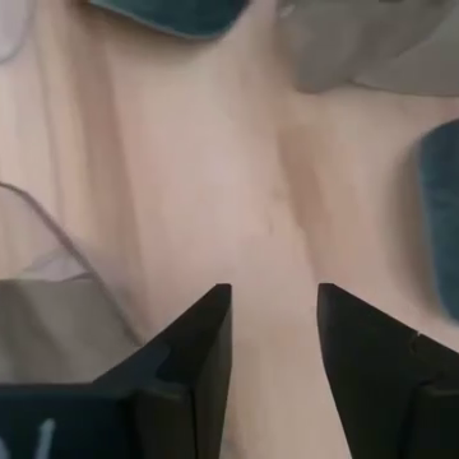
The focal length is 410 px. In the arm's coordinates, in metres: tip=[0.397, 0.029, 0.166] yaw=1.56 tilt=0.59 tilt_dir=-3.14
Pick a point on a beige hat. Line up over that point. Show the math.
Beige hat: pixel (416, 46)
Going straight down, the gripper lands at: (257, 323)
Gap right in the picture ≈ 0.115 m
Gap up in the picture ≈ 0.192 m
Picture right, in the arm's axes = (cos(yaw), sin(yaw)) = (cos(1.56), sin(1.56)) = (0.011, 1.000)
Picture up, in the arm's axes = (-sin(yaw), cos(yaw)) = (-1.000, 0.011)
Move = gap right × picture right + gap up × picture up = 0.115 × (0.011, 1.000) + 0.192 × (-1.000, 0.011) = (-0.191, 0.117) m
New position = tip + move = (0.397, 0.029) + (-0.191, 0.117) = (0.206, 0.146) m
Length of the move = √((-0.191)² + 0.117²) = 0.224 m
Lined up before moving (within 0.02 m)? 0.224 ≥ 0.02, so no
